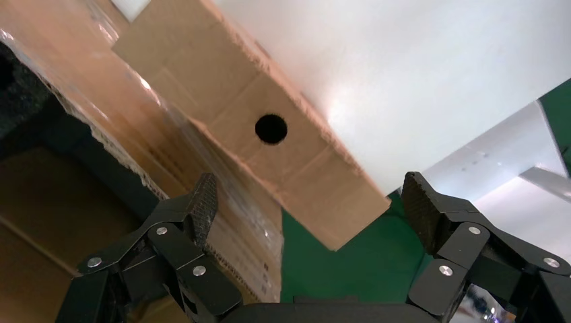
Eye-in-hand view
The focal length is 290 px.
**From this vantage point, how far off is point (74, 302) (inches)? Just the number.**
3.0

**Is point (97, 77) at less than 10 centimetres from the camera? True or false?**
False.

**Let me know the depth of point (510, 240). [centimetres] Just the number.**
10.2

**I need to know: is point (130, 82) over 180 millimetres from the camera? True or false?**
True.

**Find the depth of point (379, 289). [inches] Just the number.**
55.7

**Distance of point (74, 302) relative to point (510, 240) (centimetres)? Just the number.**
13.8

